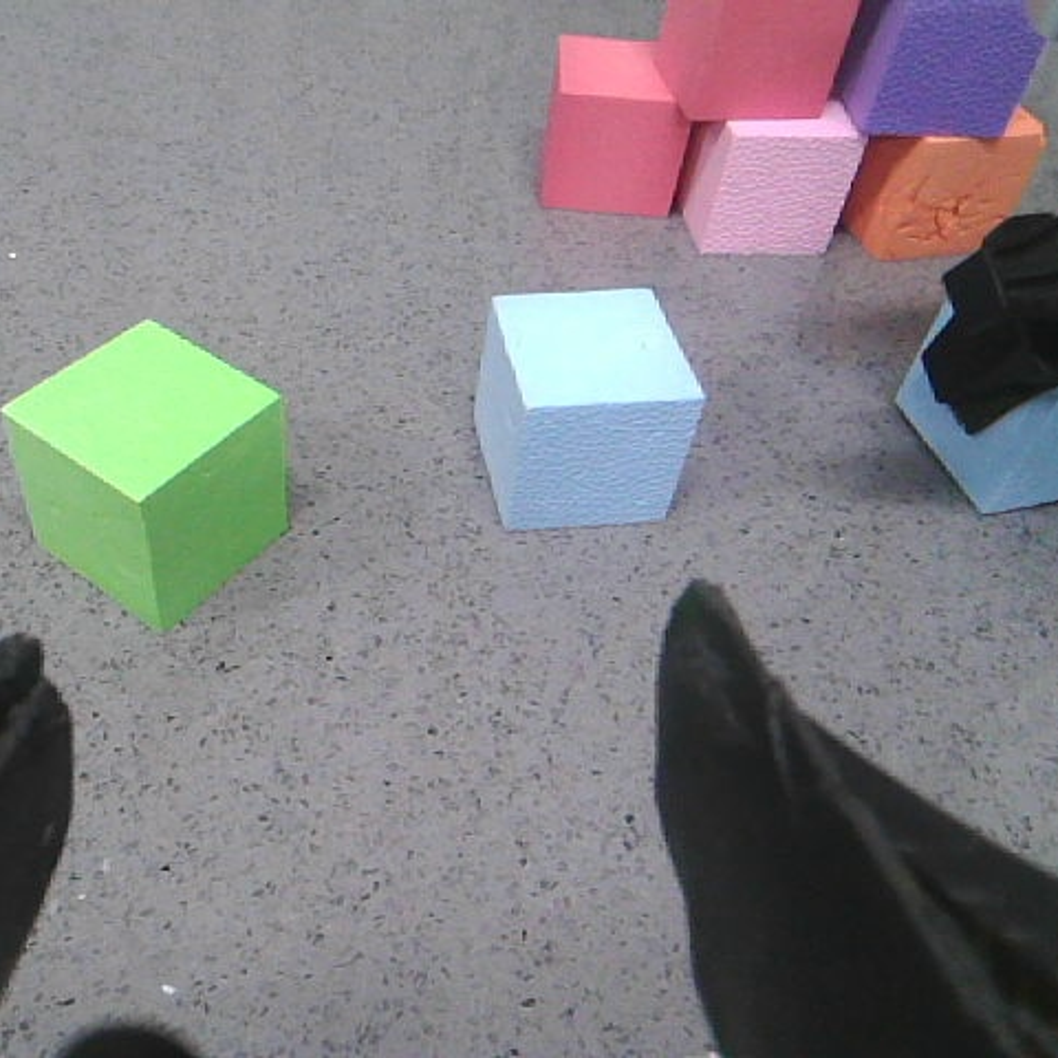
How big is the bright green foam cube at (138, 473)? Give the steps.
Actual size: about 8.9 cm
Edges: (49, 550), (250, 378)
Apparent size = sqrt((250 - 49)^2 + (550 - 378)^2) = 265 px
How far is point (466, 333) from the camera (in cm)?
45.8
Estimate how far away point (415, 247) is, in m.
0.501
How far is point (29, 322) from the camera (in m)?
0.451
